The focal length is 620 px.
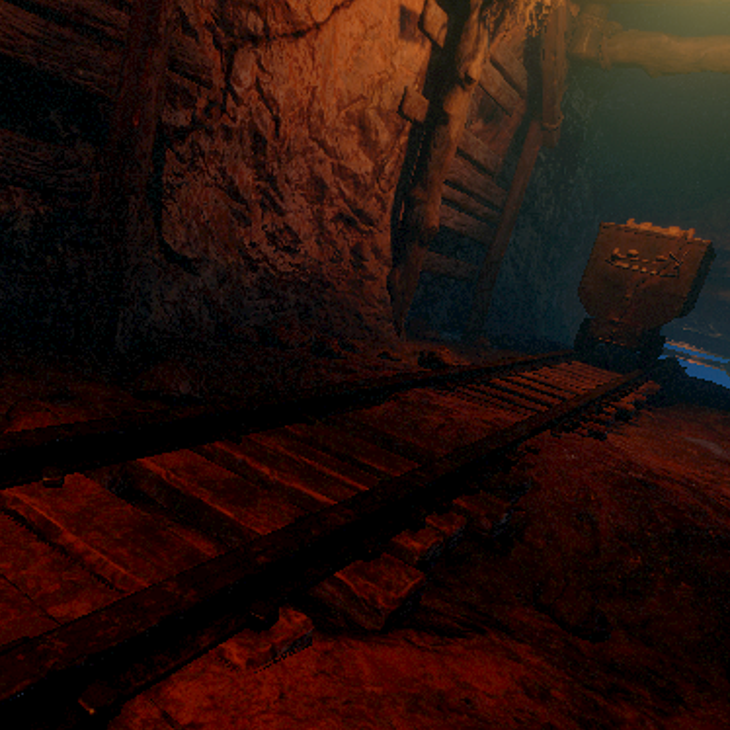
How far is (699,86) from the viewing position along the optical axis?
11.1 metres

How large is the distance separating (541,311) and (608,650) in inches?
420

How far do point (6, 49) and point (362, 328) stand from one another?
4.07 meters

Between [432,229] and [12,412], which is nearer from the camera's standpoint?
[12,412]

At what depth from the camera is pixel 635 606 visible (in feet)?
7.19

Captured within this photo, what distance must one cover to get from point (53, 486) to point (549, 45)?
25.8 ft

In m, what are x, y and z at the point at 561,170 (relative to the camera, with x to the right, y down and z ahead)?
(3.23, -3.19, 11.41)

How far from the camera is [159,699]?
0.96 meters

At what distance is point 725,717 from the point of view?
1675mm

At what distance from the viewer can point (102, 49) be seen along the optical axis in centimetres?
335

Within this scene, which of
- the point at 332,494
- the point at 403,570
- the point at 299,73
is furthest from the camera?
the point at 299,73

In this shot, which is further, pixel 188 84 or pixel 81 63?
pixel 188 84

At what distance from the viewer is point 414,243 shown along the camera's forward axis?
651 centimetres

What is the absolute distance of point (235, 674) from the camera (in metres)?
1.04

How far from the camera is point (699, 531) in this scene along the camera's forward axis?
2723mm

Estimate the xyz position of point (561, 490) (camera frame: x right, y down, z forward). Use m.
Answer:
(0.81, 0.55, 2.69)

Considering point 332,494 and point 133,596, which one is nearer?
point 133,596

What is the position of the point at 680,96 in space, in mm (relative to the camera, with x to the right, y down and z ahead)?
(5125, -4346, 11545)

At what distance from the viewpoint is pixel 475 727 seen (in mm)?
1111

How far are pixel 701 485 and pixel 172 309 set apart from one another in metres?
3.46

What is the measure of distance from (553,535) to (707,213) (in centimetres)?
1402

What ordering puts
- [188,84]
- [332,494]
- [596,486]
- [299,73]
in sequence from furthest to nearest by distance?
[299,73] → [188,84] → [596,486] → [332,494]

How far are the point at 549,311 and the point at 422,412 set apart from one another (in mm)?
13041
